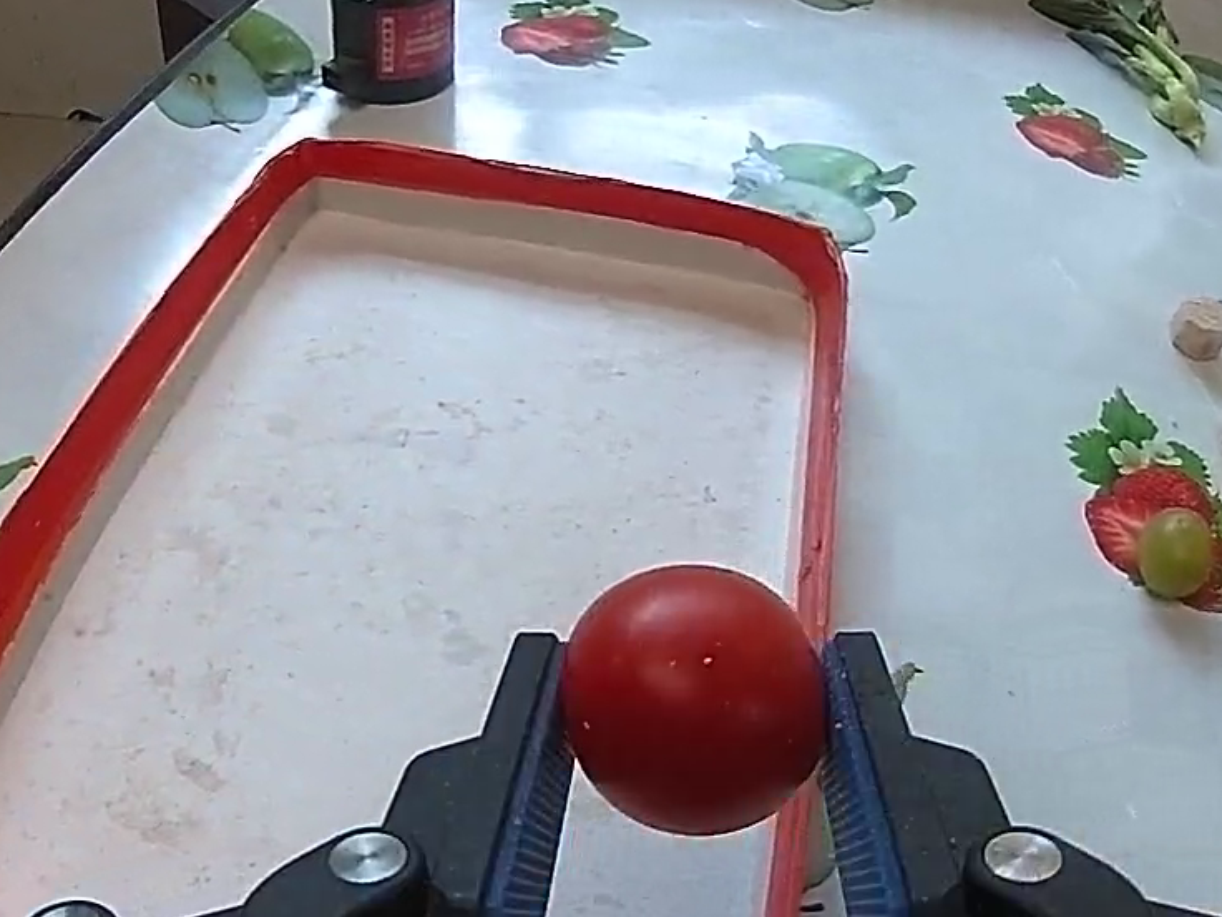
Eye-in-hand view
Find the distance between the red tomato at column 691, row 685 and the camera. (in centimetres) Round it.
10 centimetres.
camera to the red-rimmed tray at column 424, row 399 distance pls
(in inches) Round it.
12 inches.
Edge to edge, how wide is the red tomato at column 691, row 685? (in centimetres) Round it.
3 centimetres.
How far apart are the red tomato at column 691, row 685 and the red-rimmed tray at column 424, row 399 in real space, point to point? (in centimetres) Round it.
22 centimetres.
